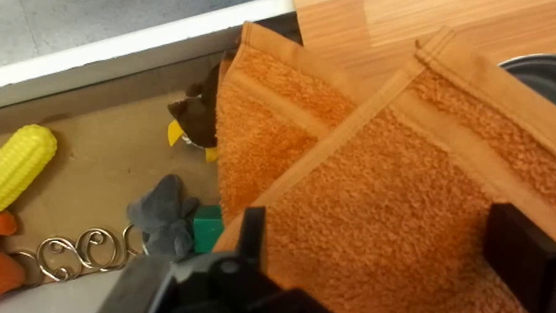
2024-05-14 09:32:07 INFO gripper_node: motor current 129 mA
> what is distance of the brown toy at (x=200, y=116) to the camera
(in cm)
34.4
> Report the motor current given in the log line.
129 mA
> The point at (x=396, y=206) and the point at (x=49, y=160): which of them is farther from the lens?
point at (x=49, y=160)
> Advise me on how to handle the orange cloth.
Pinch it firmly by an edge and lift it slowly so it doesn't drag other items along.
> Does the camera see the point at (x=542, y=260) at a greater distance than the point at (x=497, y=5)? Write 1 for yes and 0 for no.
0
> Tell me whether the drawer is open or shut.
Open
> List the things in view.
An orange towel, a yellow corn-shaped item, a grey plush toy, a brown toy with yellow parts, a curly metal object, a green block, some orange items at the left edge, part of a dark round object, a wooden surface and the gripper.
